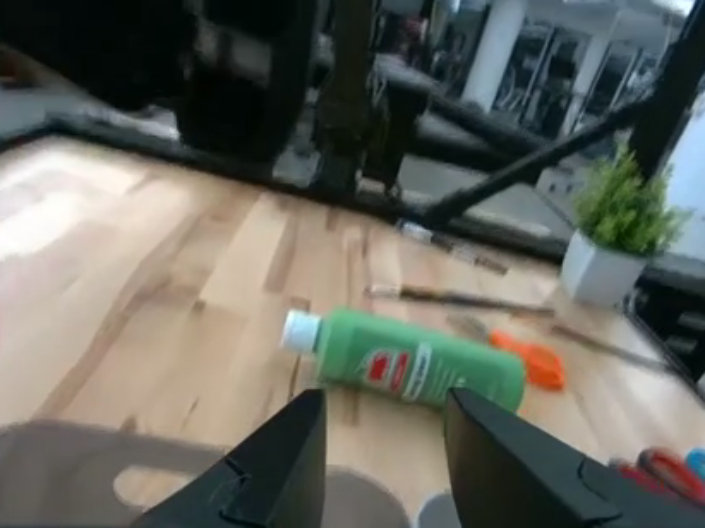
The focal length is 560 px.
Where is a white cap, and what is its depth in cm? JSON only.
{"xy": [302, 323], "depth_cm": 37.0}
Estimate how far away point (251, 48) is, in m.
0.175
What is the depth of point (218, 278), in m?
0.472
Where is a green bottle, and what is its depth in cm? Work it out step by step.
Pixel: (409, 360)
Opposite edges: (283, 331), (522, 390)
Size in pixels = √((522 - 283)² + (390 - 331)²) = 246 px
Physical size ≈ 16.0 cm
Distance from the camera = focal length × physical size / size in pixels = 560 × 16.0 / 246 = 36.4 cm
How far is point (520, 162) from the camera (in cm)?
70.3
